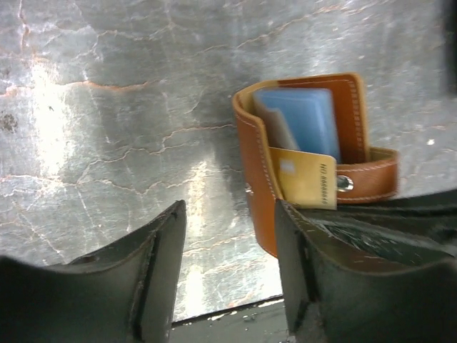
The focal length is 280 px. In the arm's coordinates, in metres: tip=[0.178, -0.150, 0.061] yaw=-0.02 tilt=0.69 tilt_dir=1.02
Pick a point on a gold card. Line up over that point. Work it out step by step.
Gold card: pixel (305, 174)
Where the gripper would land: (199, 179)
Offset right in the picture ≈ 0.041 m
Offset up in the picture ≈ 0.017 m
Picture right, in the arm's axes = (cos(yaw), sin(yaw)) = (cos(-0.02), sin(-0.02)) = (1.000, -0.020)
Picture up, in the arm's axes = (-sin(yaw), cos(yaw)) = (0.020, 1.000)
Move = offset right * picture right + offset up * picture up = 0.041 * (1.000, -0.020) + 0.017 * (0.020, 1.000) = (0.041, 0.016) m
New position = tip + move = (0.178, -0.150) + (0.041, 0.016) = (0.219, -0.134) m
Distance to move = sqrt(0.041^2 + 0.016^2) = 0.044 m
Already lined up (within 0.02 m)? 0.044 >= 0.02, so no
